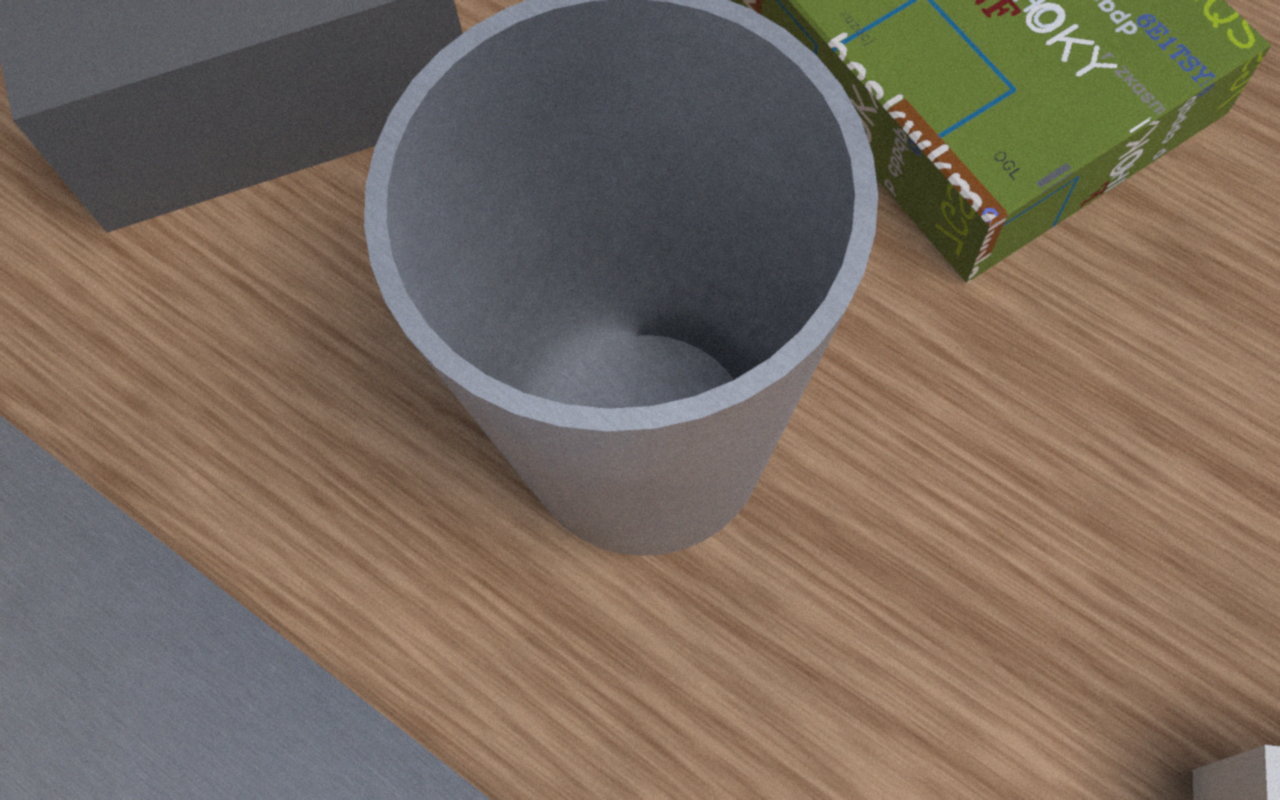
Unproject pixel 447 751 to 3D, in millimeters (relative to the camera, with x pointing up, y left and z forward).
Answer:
(-64, 35, 247)

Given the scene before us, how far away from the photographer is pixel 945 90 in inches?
10.48

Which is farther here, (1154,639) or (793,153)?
(1154,639)

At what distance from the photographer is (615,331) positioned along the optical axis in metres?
0.27

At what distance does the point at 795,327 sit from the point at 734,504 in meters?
0.04

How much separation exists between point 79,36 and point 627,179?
11.4cm

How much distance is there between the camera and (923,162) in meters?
0.27

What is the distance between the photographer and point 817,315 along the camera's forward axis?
6.75 inches

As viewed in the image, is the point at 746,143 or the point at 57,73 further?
the point at 57,73

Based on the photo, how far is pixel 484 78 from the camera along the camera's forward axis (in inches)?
7.66

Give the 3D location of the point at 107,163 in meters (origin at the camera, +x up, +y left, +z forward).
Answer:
(0.047, 0.107, 0.271)

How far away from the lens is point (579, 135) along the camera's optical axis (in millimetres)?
216

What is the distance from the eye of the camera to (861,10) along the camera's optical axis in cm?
27.4

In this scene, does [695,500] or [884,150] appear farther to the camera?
[884,150]

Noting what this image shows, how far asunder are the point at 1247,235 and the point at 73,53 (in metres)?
0.24

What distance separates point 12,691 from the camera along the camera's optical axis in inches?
40.71

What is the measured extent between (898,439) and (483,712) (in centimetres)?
9.6
